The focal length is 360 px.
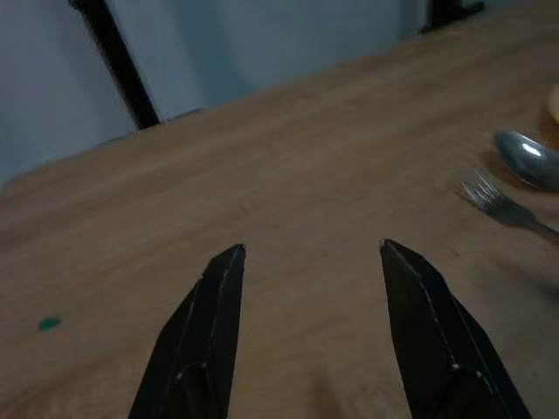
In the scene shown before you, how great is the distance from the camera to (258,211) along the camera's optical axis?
0.984ft

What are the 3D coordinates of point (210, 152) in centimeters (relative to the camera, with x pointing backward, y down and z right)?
(-39.3, -6.2, -8.0)

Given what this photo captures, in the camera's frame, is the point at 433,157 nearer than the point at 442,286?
No

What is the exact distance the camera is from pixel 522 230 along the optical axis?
23.4cm

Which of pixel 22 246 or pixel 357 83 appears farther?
pixel 357 83

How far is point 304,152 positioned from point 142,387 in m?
0.313

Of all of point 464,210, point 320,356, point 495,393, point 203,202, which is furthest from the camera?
point 203,202

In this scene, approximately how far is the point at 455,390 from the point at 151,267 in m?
0.245

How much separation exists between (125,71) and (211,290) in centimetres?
78.9

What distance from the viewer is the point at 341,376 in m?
0.186

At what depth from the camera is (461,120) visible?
351mm

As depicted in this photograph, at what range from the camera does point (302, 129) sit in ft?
1.300

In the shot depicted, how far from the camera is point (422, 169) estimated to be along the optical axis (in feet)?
0.990

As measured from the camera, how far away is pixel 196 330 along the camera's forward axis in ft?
0.234

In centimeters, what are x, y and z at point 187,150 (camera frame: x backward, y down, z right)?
(-40.7, -6.7, -11.0)

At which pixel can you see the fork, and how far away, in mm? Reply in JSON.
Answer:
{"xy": [498, 205], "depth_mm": 253}

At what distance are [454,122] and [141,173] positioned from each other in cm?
33.1

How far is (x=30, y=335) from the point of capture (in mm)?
240
